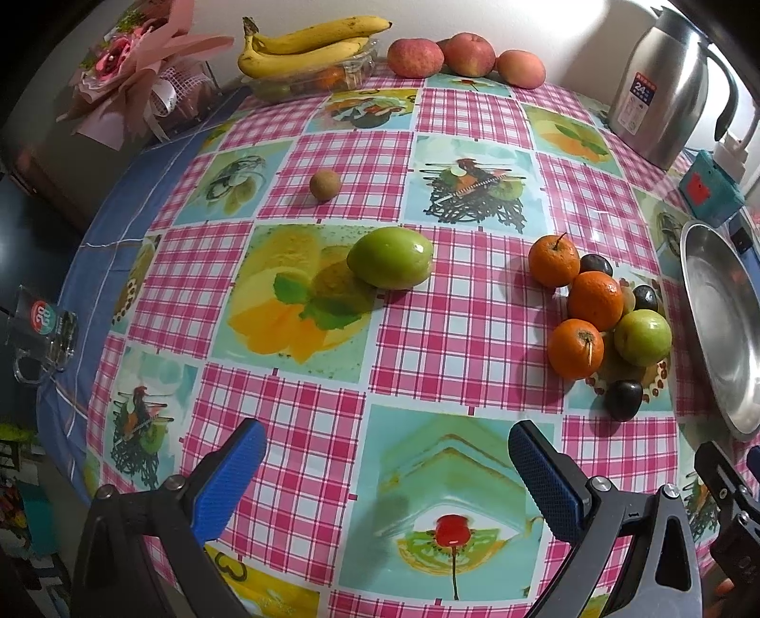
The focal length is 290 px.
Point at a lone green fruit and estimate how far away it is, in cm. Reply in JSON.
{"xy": [390, 256], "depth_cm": 16.1}
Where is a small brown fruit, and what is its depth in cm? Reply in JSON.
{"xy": [326, 183], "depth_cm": 20.2}
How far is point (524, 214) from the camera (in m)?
0.200
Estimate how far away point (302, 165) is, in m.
0.239
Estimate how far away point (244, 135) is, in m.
0.274
